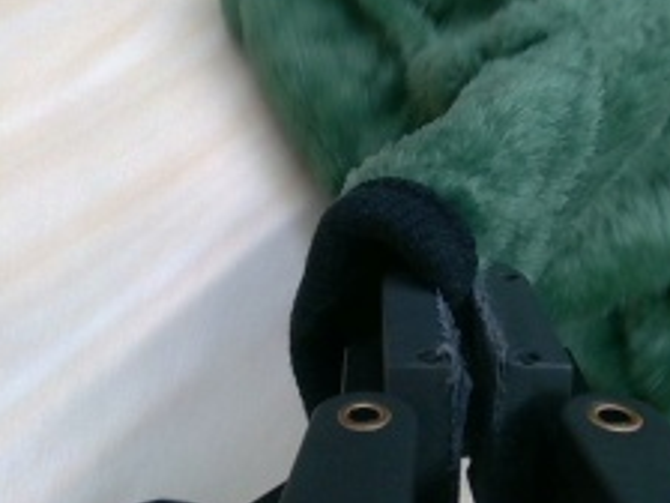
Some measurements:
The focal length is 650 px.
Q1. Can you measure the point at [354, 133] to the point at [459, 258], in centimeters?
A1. 10.9 centimeters

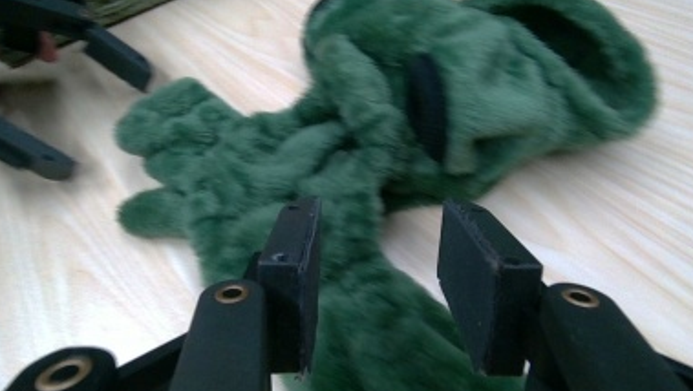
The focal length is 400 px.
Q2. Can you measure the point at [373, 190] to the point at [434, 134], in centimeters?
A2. 3.5 centimeters

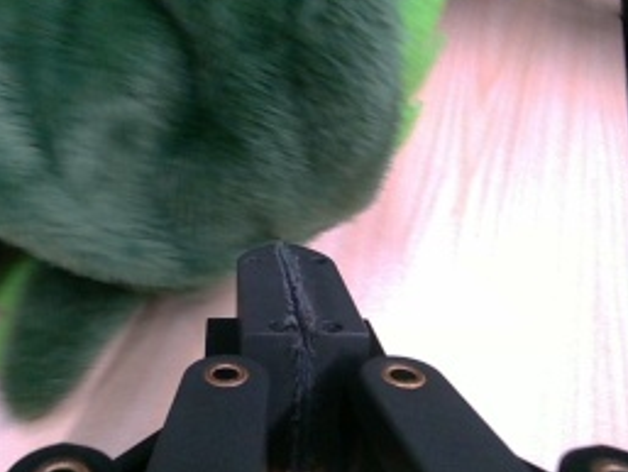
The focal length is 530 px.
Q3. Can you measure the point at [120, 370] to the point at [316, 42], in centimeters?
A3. 9.2 centimeters

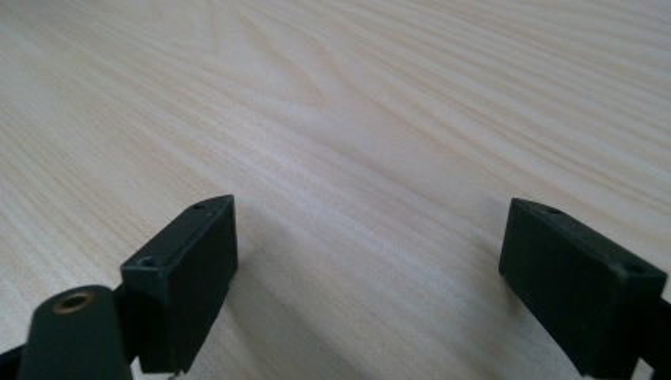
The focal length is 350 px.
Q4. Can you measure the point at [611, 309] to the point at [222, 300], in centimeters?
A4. 8.3 centimeters

